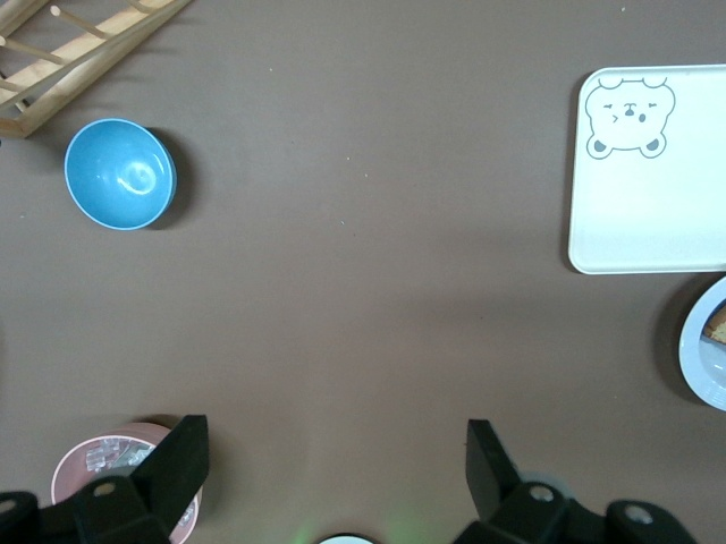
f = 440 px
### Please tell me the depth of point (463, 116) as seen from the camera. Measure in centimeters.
57.4 cm

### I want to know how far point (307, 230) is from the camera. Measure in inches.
23.9 in

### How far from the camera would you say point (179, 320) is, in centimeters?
63.4 cm

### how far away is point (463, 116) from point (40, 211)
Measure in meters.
0.592 m

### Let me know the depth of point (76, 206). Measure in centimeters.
60.3 cm

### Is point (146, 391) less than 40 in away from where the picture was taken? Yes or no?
yes

